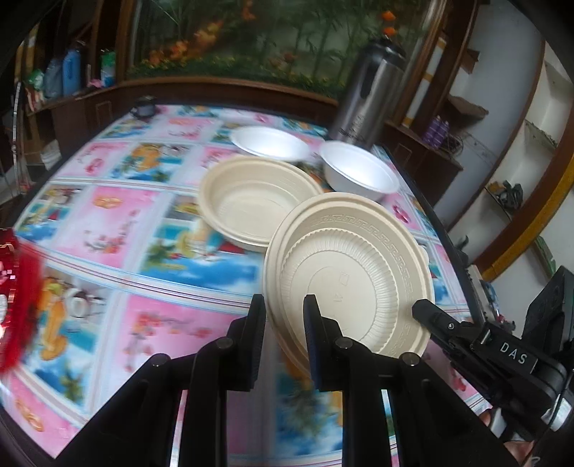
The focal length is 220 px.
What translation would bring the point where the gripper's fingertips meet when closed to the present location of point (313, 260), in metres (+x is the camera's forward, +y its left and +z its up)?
(0.043, -0.023, 0.021)

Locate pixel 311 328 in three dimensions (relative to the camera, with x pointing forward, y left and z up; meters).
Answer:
(0.090, -0.012, -0.036)

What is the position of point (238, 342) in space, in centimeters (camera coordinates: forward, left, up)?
(8.2, 1.9, -4.0)

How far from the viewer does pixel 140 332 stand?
0.487 feet

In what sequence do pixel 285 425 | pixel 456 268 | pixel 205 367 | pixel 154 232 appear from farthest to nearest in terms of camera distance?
1. pixel 456 268
2. pixel 154 232
3. pixel 285 425
4. pixel 205 367

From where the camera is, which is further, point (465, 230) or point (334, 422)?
point (465, 230)

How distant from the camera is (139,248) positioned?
7.89 inches

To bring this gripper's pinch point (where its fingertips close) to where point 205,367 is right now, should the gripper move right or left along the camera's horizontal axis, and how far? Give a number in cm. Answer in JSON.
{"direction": "left", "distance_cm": 2.6}

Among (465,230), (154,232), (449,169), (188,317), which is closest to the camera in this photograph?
(188,317)

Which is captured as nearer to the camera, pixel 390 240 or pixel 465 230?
pixel 390 240

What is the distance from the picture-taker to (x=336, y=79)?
100.2 cm

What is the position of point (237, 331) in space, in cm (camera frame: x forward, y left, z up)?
(8.9, 2.0, -3.8)

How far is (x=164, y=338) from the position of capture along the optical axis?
0.503 feet

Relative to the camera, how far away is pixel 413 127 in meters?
1.19

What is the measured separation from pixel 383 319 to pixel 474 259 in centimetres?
135.5

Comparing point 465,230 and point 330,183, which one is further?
point 465,230

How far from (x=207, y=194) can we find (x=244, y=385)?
0.645 feet

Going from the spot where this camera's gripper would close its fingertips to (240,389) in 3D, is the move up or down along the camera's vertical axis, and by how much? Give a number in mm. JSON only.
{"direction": "down", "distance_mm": 17}

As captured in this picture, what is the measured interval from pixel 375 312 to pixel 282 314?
0.10 meters

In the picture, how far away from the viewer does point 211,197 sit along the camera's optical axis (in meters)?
0.23

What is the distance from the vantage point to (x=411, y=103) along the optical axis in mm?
1074

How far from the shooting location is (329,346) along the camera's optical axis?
0.08 meters

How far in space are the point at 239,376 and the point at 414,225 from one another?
0.39m

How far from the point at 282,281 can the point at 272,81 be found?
4.090 feet

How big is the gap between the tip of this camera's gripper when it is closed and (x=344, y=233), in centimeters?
8.6

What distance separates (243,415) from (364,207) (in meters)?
0.19

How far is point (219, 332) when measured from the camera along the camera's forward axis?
0.17 meters
